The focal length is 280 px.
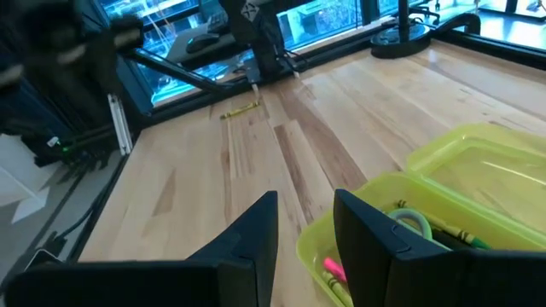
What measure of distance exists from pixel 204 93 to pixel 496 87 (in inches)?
23.38

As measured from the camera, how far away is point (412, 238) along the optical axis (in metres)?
0.065

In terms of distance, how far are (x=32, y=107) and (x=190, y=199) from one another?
2.683 m

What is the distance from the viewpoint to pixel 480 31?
1.854 feet

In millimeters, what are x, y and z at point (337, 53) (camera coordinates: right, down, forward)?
(148, -251, 689)

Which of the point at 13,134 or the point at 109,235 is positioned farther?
the point at 13,134

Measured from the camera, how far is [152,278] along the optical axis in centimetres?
3.5

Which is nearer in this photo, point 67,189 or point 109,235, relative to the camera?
point 109,235

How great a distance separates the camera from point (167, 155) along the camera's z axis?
540 mm

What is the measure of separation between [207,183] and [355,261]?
1.219ft

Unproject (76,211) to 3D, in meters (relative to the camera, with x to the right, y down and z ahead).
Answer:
(-1.513, 0.429, 2.051)

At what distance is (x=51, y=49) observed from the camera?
28.9cm

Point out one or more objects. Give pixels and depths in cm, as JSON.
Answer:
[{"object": "red-pink marker", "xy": [334, 272], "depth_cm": 25.0}]

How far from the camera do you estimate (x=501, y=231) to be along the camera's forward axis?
0.219 metres

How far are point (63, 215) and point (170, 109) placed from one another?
78.45 inches

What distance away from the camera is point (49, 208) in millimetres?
2194

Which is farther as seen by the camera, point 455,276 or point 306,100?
point 306,100

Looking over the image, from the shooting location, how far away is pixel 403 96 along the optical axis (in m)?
0.462
